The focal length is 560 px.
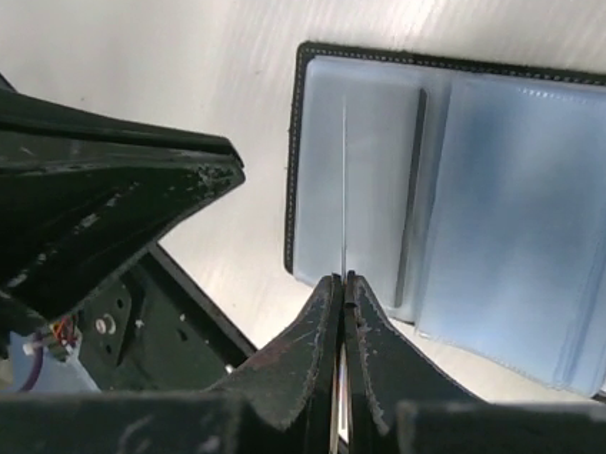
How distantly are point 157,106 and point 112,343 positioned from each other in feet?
0.54

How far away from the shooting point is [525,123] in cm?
17.2

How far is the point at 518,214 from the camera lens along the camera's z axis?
0.18 m

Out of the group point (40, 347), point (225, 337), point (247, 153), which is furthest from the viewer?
point (40, 347)

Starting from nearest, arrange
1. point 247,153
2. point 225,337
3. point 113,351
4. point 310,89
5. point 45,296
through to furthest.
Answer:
point 45,296
point 310,89
point 247,153
point 225,337
point 113,351

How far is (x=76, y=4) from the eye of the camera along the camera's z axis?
0.35 meters

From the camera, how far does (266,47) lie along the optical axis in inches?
9.89

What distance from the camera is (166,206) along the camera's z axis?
18.9 cm

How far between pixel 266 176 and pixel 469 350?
0.12 meters

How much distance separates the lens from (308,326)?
0.10m

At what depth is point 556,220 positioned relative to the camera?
16.9cm

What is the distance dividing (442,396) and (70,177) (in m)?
0.13

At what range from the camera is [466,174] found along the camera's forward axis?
0.19 meters

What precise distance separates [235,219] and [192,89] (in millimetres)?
70

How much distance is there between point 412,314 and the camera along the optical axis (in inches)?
8.39

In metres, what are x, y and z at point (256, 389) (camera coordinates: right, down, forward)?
(-0.006, 0.022, 0.078)

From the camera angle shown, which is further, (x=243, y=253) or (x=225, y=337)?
(x=225, y=337)

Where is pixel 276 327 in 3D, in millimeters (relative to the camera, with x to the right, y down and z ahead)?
(-13, 50, 283)

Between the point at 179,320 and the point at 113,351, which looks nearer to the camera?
the point at 179,320

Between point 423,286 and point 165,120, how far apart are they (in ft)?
0.59

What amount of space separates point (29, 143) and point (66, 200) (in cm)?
2.0

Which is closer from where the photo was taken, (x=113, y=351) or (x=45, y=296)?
(x=45, y=296)

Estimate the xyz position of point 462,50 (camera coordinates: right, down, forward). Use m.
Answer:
(0.055, -0.062, 0.189)
